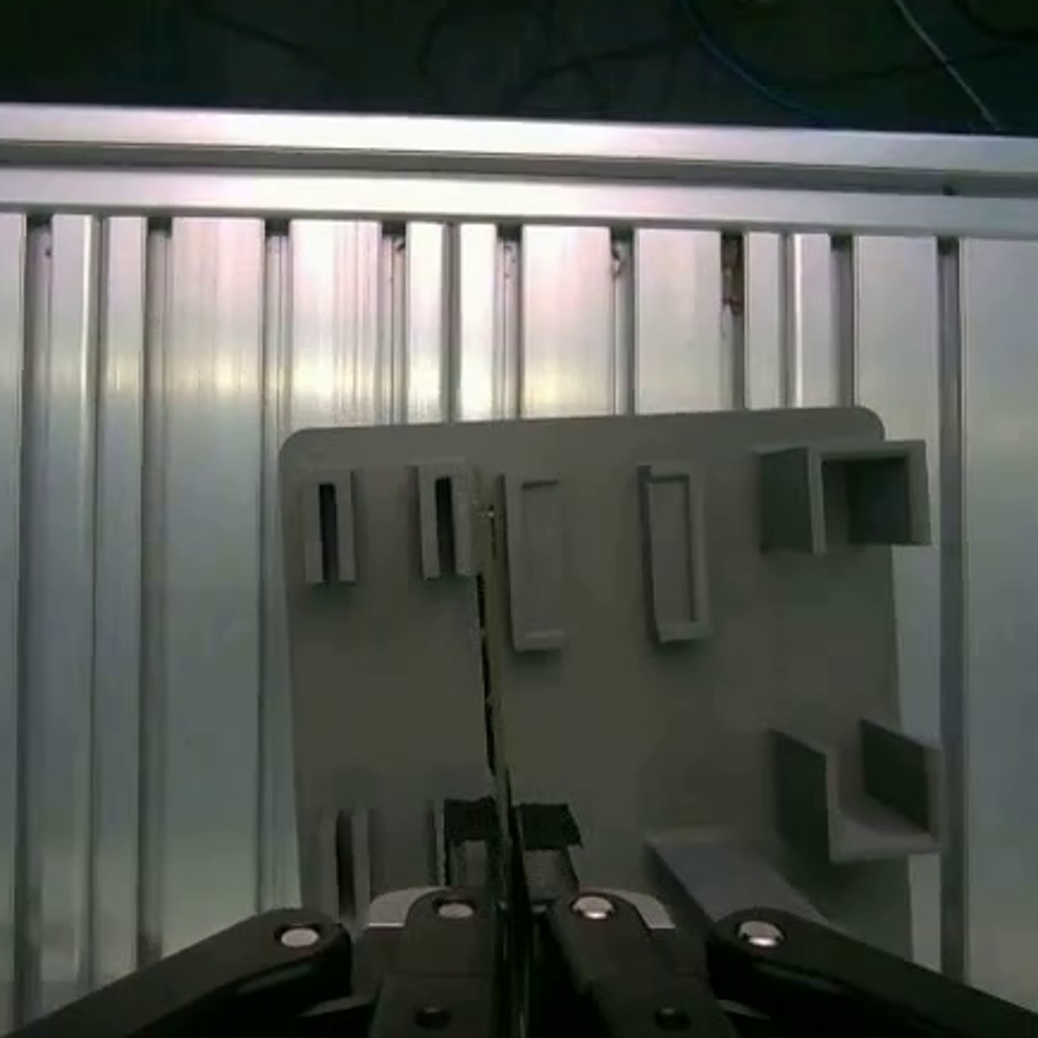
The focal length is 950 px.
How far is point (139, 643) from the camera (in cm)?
31.4
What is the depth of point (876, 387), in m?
0.334
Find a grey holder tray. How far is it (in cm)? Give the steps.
Location: (697, 678)
Opposite edges: (294, 701), (895, 676)
Size in the image = sqrt((895 - 294)^2 + (701 - 676)^2) = 602 px
Physical size ≈ 20.4 cm
Distance = focal length * physical size / size in the image = 950 * 20.4 / 602 = 32.2 cm
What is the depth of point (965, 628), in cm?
33.1
